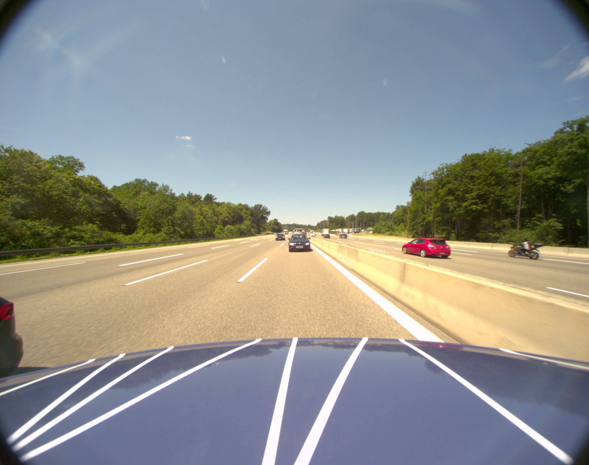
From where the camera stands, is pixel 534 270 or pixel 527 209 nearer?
pixel 534 270

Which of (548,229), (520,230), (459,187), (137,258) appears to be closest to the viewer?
(137,258)

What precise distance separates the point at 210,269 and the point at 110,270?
5.12 meters

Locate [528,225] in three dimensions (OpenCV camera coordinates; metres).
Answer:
(54.49, -2.13, 48.33)

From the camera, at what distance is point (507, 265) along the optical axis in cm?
1301

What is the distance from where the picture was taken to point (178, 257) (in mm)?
15221

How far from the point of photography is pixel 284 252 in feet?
57.1

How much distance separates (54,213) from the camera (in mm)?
22328

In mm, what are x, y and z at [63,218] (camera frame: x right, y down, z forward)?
(-27688, -1953, 24708)

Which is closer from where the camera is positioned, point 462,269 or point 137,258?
point 462,269

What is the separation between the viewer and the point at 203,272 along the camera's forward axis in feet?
29.9

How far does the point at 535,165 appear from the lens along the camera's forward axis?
46.4 meters

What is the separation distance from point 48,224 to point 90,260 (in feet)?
44.0

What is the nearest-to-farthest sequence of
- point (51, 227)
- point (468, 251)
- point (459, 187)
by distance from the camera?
point (468, 251), point (51, 227), point (459, 187)

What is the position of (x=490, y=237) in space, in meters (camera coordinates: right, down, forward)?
(52.37, 0.73, 55.55)

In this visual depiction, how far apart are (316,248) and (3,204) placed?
2896 cm

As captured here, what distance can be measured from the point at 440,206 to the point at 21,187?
87268 mm

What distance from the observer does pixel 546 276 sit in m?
9.51

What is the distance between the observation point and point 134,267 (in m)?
11.1

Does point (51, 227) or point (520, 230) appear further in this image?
point (520, 230)

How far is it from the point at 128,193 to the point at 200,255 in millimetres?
82287

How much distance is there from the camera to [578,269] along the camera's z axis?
39.0 feet

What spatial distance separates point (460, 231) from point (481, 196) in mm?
11634
